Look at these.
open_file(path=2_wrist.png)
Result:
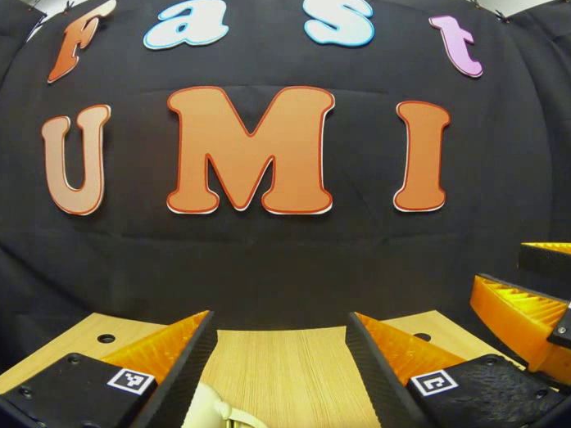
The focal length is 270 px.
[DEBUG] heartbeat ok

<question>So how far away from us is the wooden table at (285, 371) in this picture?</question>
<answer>Roughly 0.522 metres.</answer>
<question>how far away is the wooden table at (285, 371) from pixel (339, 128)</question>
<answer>Roughly 0.660 metres.</answer>
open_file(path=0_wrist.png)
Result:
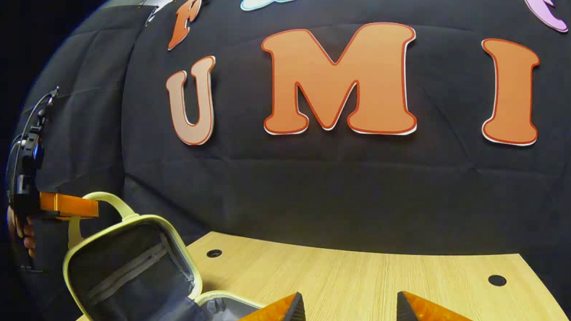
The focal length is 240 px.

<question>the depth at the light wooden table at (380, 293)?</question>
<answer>Roughly 0.393 metres.</answer>
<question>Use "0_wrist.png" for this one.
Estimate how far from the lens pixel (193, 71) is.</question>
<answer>Roughly 0.651 metres.</answer>
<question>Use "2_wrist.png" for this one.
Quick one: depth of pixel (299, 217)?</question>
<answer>Roughly 0.602 metres.</answer>
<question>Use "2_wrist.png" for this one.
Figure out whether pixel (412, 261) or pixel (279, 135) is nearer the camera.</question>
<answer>Pixel (279, 135).</answer>
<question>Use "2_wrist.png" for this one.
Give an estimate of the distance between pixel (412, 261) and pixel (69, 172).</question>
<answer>Roughly 1.020 metres.</answer>
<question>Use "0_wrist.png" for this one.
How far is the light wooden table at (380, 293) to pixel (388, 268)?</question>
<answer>Roughly 0.103 metres.</answer>
